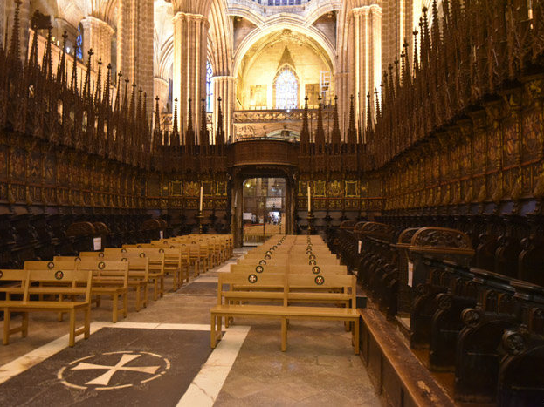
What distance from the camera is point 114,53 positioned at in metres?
30.9

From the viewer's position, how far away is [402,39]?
15.0 meters

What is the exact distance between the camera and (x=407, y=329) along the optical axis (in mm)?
3222

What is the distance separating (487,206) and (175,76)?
19385 mm

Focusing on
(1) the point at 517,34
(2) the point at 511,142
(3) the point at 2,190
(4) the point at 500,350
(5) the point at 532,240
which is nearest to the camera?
(4) the point at 500,350

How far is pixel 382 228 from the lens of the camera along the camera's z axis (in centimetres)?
770

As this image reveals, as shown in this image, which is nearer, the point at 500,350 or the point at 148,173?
the point at 500,350

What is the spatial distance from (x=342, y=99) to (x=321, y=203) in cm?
1978

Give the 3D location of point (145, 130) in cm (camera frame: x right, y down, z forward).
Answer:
(-478, -277, 1529)

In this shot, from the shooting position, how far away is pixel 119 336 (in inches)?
177

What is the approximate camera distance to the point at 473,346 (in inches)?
77.7

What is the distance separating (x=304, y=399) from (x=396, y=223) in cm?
956

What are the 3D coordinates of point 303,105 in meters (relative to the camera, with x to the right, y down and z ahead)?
(3.20, -10.06, 41.47)

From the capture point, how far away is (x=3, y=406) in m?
2.79

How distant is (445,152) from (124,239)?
8.99 metres

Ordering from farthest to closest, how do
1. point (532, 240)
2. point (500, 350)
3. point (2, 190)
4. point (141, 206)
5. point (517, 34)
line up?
point (141, 206), point (2, 190), point (517, 34), point (532, 240), point (500, 350)

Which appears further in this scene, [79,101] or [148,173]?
[148,173]

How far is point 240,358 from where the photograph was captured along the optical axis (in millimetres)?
3810

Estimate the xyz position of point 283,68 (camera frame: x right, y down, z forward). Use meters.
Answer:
(1.16, -13.95, 41.92)

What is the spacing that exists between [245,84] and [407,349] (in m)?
41.7

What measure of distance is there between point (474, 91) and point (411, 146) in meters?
3.92

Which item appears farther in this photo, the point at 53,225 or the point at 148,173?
the point at 148,173

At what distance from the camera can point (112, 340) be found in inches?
172
